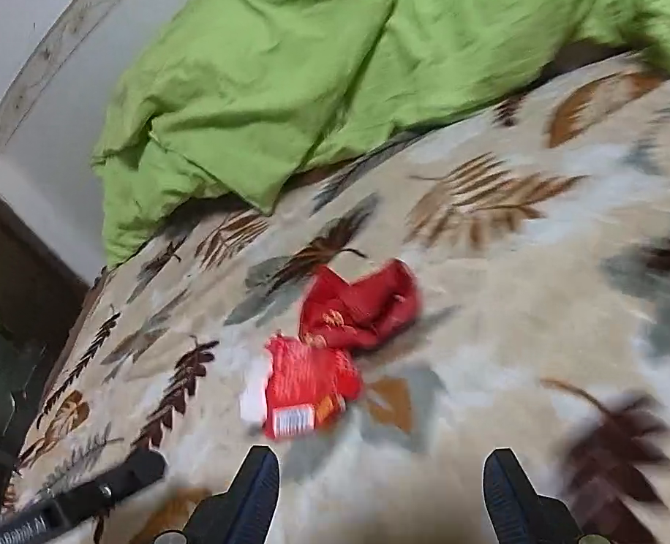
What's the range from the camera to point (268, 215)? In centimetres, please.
Close to 59.2 centimetres.

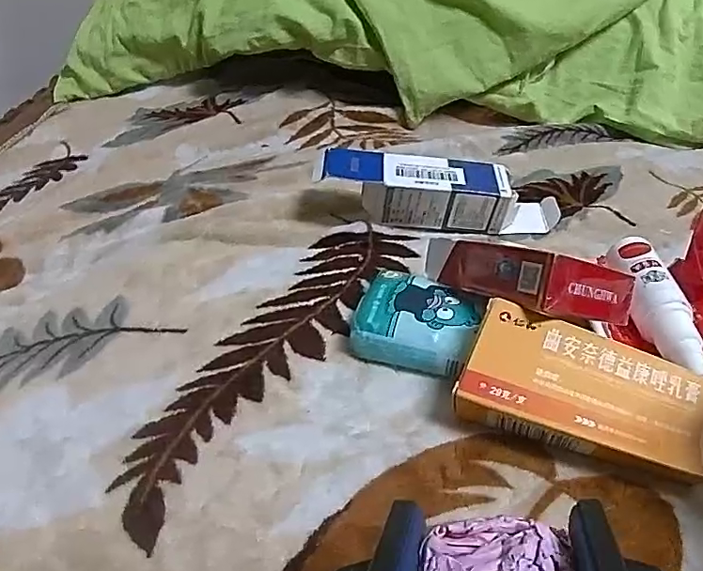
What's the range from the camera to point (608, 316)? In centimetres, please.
Close to 22.5 centimetres.

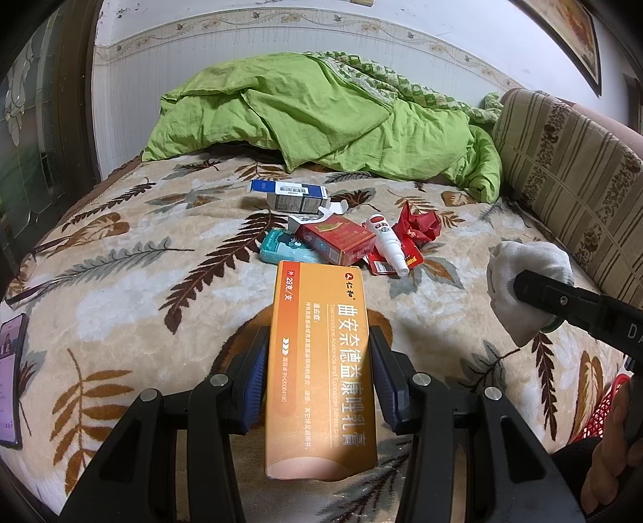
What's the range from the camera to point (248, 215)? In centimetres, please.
Close to 33.8 centimetres.

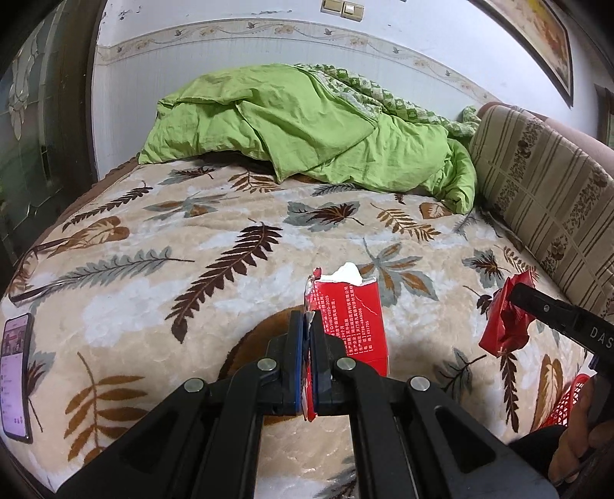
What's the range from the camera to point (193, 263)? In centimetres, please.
Close to 27.4 centimetres.

